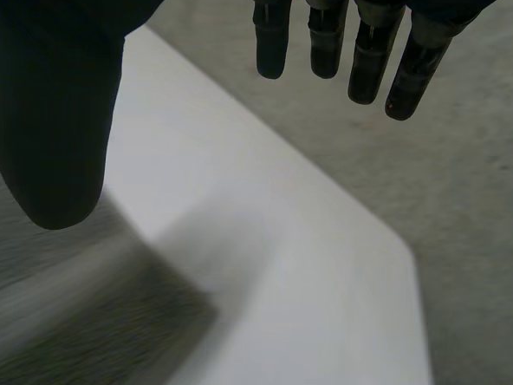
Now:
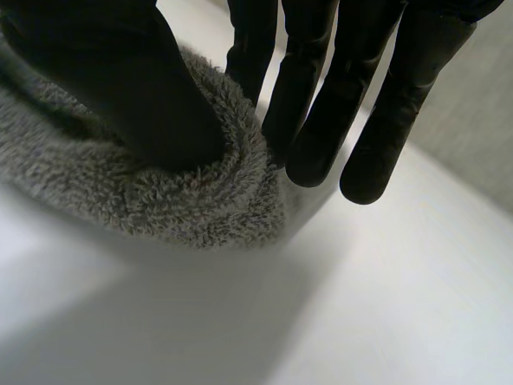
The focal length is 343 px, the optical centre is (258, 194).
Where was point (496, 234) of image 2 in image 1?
[306, 193]
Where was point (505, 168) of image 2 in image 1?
[323, 134]
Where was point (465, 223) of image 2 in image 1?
[278, 186]
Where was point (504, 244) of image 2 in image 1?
[309, 202]
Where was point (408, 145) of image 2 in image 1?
[246, 111]
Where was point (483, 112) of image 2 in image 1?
[305, 84]
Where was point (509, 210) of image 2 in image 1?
[327, 169]
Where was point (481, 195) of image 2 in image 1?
[306, 157]
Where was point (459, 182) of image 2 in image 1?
[288, 146]
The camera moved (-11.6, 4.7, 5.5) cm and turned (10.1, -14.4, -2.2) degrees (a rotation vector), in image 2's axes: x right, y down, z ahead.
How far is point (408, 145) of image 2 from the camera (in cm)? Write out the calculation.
In image 1: (246, 111)
Lens distortion: small
Without the rotation = (246, 111) rotated by (-10.1, 14.4, 2.2) degrees = (335, 173)
Parallax in x = 335 − 408 = -73 px
Pixels from centre = 335 − 258 = 77 px
Depth = (focal length × move right − pixels from centre × move ahead) ÷ parallax = (343 × (-11.6) − 77 × 5.5) ÷ (-73) = (-3978.8 − 423.5) ÷ (-73) = -4402.3 ÷ (-73) = 60.3 cm
